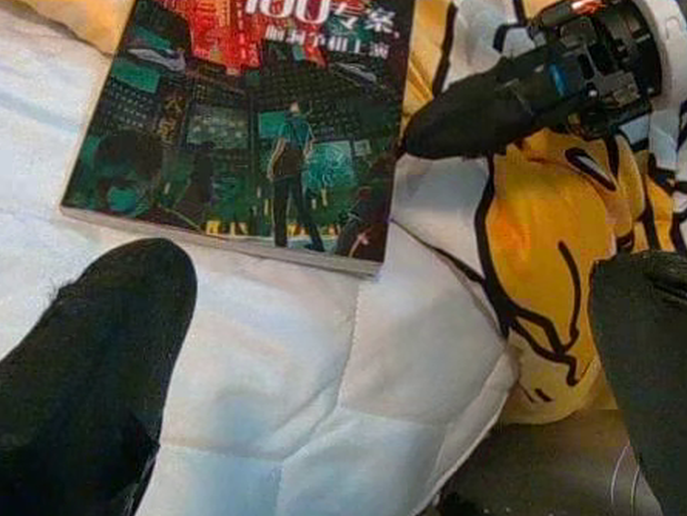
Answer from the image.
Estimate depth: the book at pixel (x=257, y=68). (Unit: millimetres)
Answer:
292 millimetres
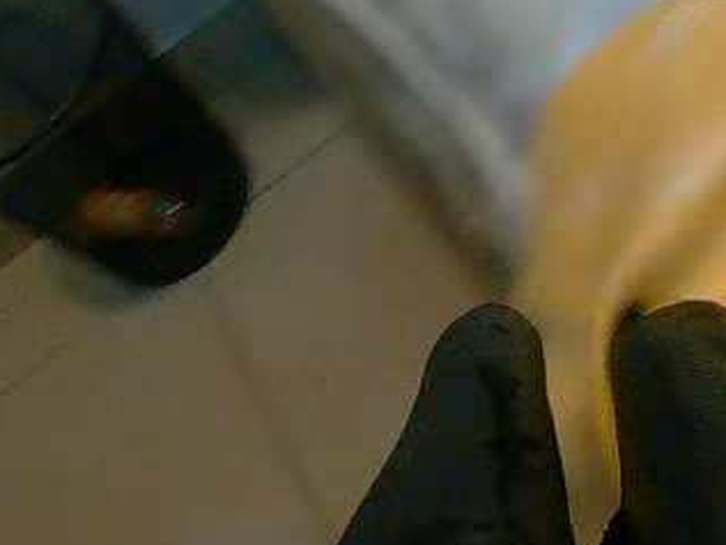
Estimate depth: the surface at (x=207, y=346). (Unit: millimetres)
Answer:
995 millimetres
